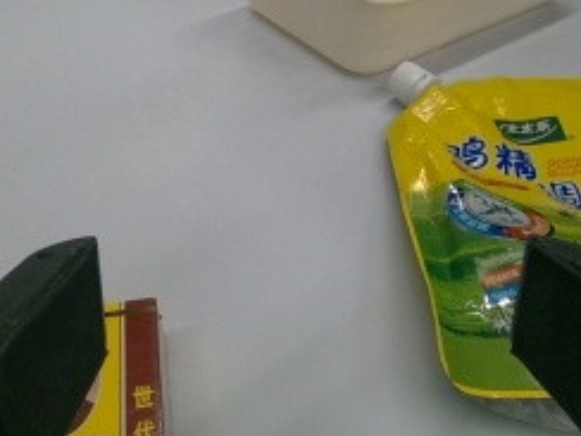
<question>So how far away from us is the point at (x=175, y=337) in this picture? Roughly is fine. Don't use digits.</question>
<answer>one hundred eighty-seven millimetres</answer>
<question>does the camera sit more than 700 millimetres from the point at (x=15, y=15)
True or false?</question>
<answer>false</answer>
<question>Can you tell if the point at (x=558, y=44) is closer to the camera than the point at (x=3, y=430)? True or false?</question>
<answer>false</answer>
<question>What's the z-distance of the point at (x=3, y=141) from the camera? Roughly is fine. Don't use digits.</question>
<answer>two hundred fifty-eight millimetres</answer>
